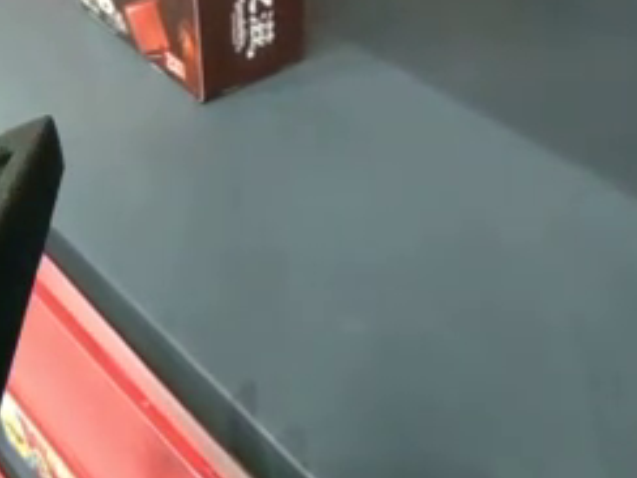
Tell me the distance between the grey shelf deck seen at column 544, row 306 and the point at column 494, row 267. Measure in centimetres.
About 1.7cm
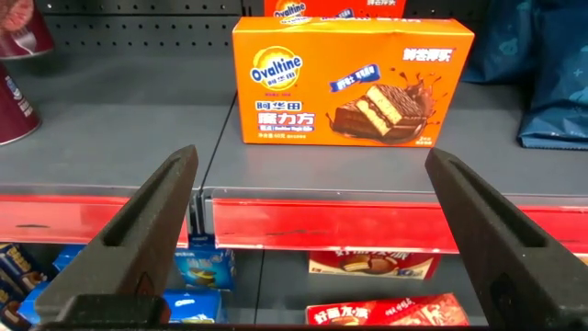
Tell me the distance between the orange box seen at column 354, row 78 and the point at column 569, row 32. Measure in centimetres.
About 23.6cm
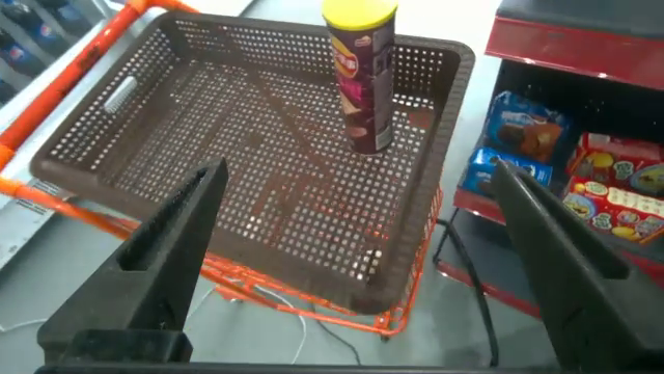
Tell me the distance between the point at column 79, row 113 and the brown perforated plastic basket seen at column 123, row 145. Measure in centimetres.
About 7.3cm
